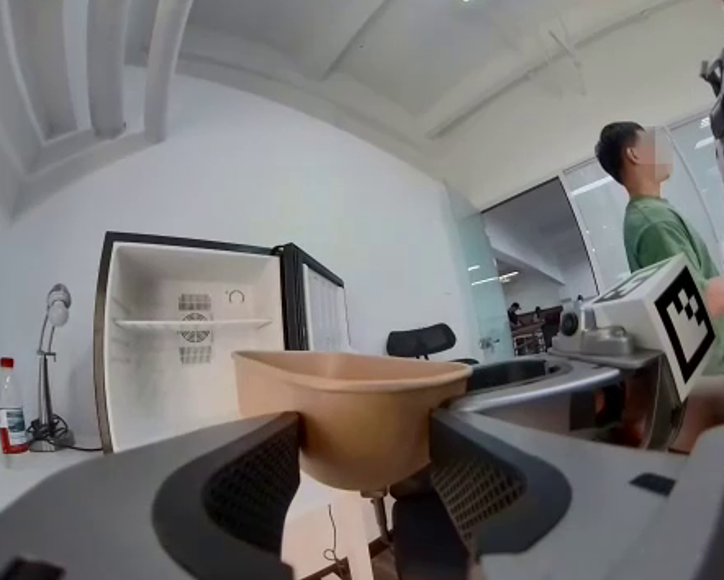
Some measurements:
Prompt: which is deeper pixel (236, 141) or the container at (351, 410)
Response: pixel (236, 141)

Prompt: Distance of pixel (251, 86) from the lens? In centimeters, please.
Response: approximately 118.7 cm

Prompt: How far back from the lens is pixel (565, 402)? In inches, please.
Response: approximately 3.4 in

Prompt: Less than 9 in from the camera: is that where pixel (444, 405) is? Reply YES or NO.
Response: YES

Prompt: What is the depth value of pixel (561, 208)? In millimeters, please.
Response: approximately 2108 mm

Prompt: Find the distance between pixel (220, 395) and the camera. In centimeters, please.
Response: approximately 61.3 cm

